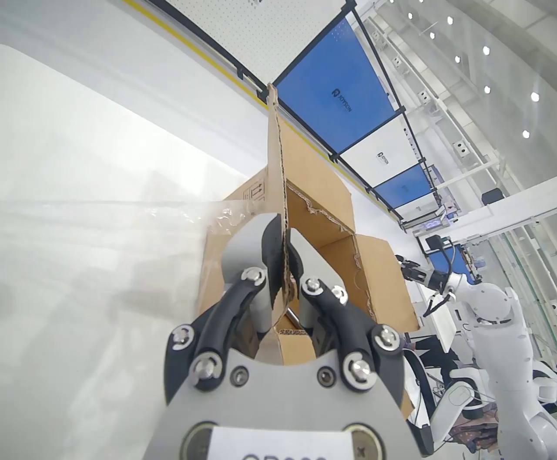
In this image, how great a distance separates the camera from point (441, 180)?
6.601 m

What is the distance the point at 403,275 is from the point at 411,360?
1689mm

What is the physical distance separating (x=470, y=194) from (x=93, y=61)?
878.8cm

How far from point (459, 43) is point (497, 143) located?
3427 millimetres

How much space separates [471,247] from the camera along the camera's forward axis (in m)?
6.453

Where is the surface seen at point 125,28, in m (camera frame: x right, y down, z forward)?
(-0.982, -1.243, 1.151)

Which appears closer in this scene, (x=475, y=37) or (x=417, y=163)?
(x=417, y=163)

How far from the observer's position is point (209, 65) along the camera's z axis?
1673 mm

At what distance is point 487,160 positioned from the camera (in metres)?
6.282

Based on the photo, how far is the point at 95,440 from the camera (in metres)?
0.187

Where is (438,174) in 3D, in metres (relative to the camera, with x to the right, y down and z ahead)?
(5.049, -1.815, 6.604)

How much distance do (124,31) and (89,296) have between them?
1.739 metres

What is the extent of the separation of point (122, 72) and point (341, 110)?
214.0cm

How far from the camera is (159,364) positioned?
258mm

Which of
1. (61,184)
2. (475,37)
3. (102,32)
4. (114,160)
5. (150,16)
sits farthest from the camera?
(475,37)

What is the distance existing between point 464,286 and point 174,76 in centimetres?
185.4

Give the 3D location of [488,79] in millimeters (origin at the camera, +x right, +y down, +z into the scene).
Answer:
(6566, -4857, 5888)

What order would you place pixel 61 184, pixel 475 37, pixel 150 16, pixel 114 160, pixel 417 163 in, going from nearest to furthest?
pixel 61 184 < pixel 114 160 < pixel 150 16 < pixel 417 163 < pixel 475 37

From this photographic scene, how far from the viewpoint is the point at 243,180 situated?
0.522 metres

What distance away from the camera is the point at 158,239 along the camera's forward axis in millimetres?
320

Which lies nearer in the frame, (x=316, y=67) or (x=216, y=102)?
(x=216, y=102)

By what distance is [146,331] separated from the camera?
0.863 ft
